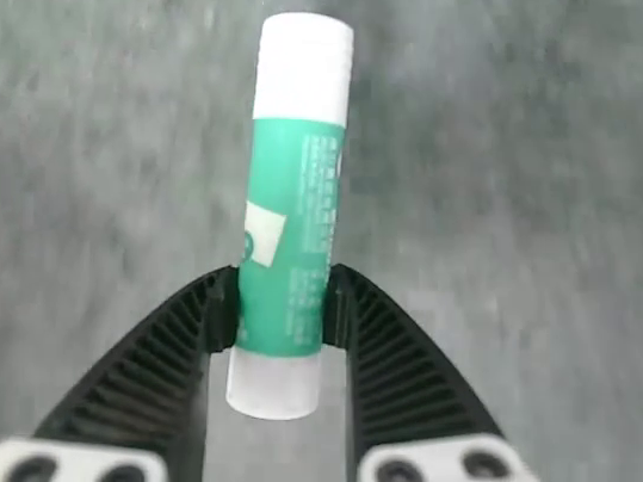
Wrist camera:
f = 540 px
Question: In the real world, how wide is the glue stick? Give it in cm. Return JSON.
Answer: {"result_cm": 2.0}

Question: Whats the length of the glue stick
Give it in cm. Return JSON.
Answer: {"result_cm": 9.0}

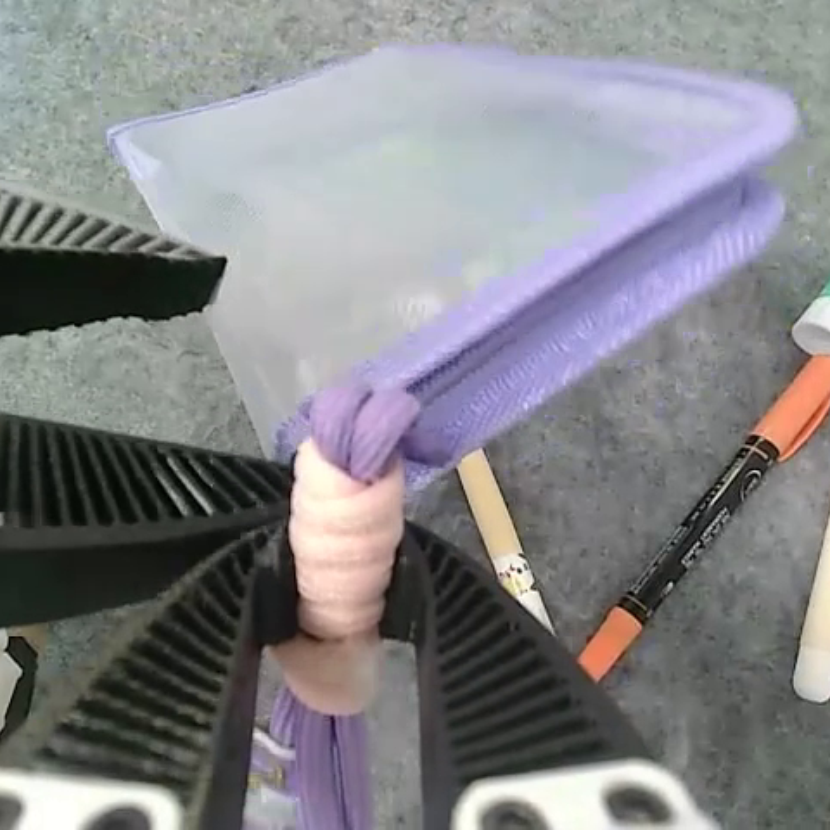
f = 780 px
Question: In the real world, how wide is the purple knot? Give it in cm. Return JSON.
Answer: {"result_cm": 1.4}

